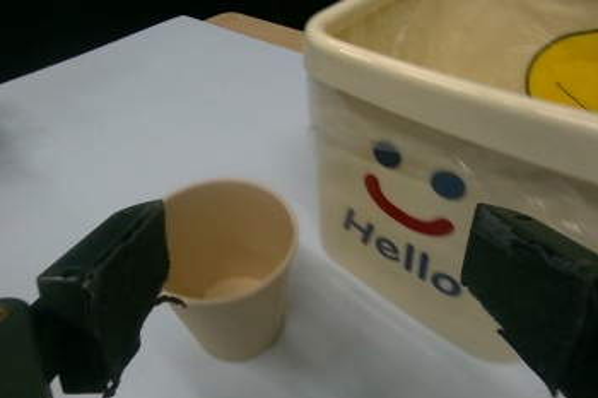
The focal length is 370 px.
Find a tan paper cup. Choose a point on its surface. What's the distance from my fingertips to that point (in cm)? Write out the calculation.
Where the fingertips would meet: at (307, 226), depth ≈ 11.2 cm
Tan paper cup: at (229, 219), depth ≈ 20.6 cm
Forward = object depth - fingertip depth = 20.6 - 11.2 = 9.4 cm
Right of the fingertips ≈ -3.5 cm
Down from the fingertips ≈ 0.2 cm
Total distance = √(forward² + right² + down²) = √(9.4² + (-3.5)² + 0.2²) = 10.0 cm
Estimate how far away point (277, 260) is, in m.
0.212
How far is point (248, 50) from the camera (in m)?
0.493
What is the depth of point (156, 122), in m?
0.385
